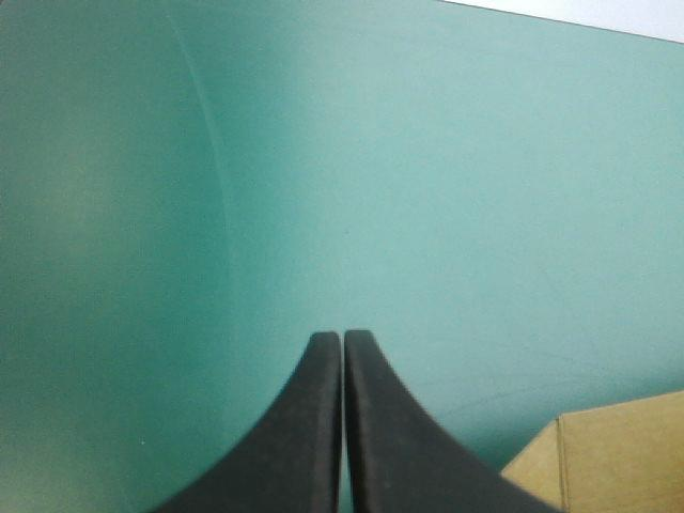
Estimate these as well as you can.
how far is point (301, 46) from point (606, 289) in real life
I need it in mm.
264 millimetres
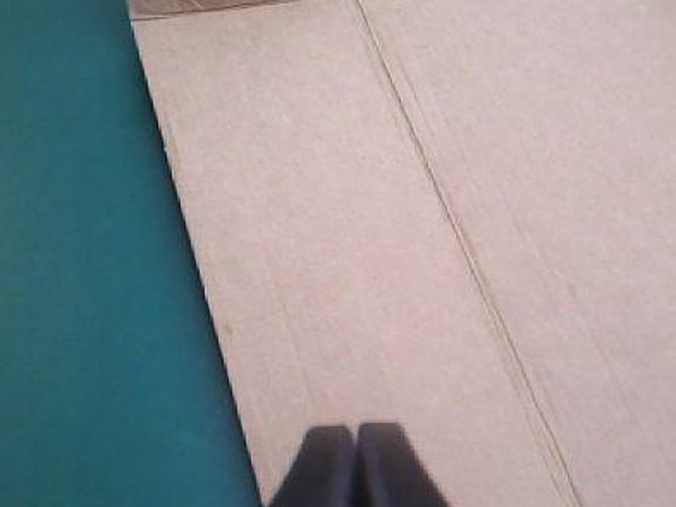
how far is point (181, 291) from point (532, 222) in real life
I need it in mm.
125 millimetres
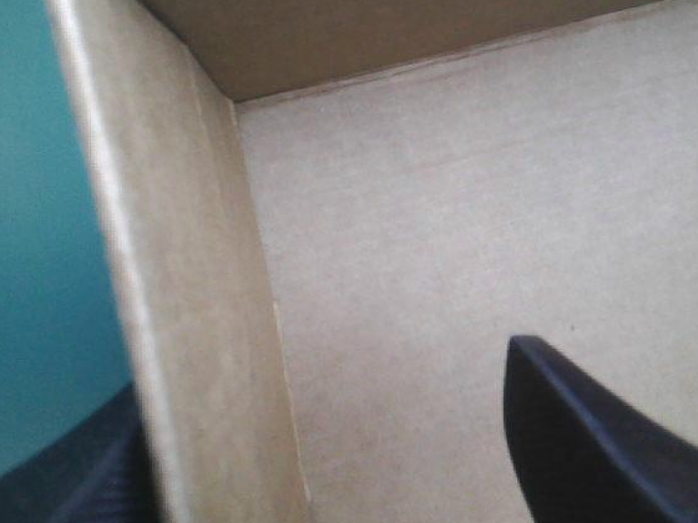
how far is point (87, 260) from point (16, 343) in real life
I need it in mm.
31 millimetres
